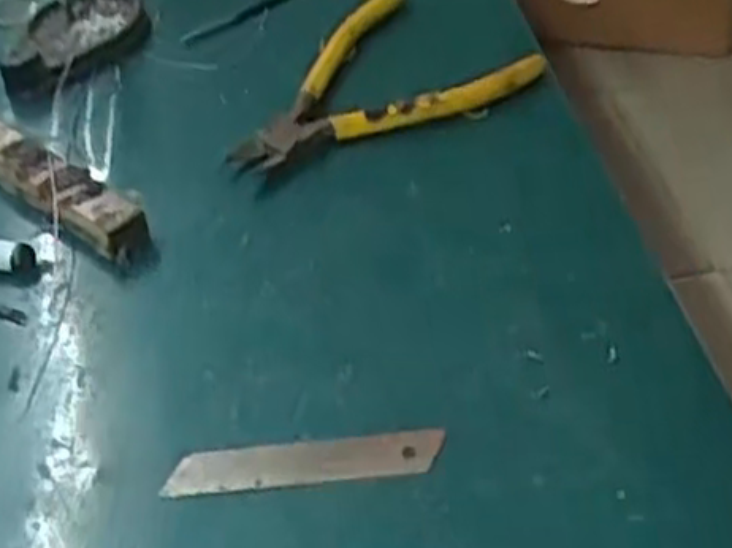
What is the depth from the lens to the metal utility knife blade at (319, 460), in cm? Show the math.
Edges: (167, 478), (440, 449)
Actual size across the view ≈ 9.3 cm
Size in pixels = √((440 − 167)² + (478 − 449)²) = 275 px
Focal length ≈ 1140 px
Depth = focal length × actual size ÷ size in pixels = 1140 × 9.3 ÷ 275 = 38.6 cm
